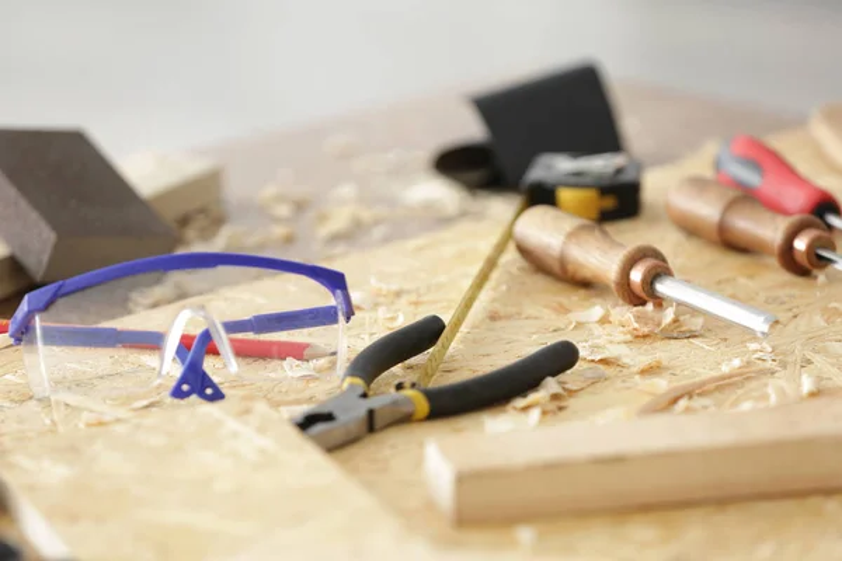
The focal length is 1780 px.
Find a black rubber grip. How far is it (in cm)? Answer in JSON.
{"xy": [501, 382], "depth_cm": 75.8}
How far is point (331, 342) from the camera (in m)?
0.803
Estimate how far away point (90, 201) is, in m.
0.929
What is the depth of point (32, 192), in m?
0.905
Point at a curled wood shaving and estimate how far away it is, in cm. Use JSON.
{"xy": [696, 389], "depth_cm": 77.4}
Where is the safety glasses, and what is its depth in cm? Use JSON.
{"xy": [180, 334], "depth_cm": 78.6}
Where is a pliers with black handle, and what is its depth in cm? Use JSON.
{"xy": [427, 400], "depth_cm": 74.1}
